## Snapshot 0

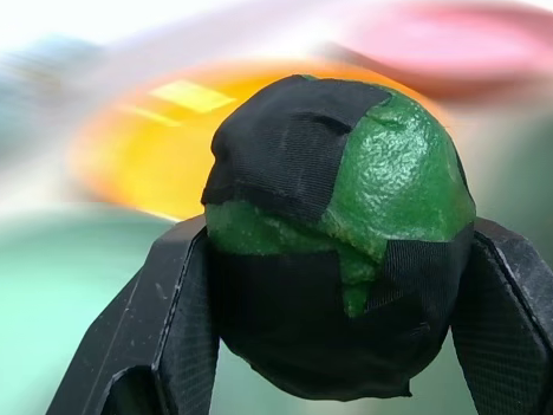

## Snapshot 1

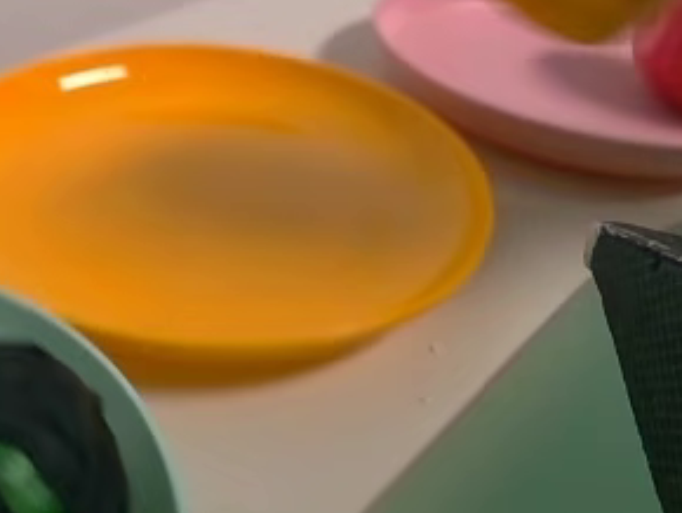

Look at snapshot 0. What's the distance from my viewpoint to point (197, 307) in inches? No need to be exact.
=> 3 in.
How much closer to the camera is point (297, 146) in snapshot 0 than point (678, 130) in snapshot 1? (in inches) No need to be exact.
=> 14 in.
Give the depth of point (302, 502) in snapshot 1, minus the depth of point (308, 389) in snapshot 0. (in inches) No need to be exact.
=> 6 in.
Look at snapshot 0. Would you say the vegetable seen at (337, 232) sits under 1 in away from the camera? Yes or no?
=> No.
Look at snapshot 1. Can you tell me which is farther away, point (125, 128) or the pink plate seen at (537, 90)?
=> The pink plate seen at (537, 90).
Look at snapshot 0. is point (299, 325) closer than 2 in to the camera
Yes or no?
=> No.
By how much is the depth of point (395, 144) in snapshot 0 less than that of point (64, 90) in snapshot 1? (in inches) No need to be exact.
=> 11 in.
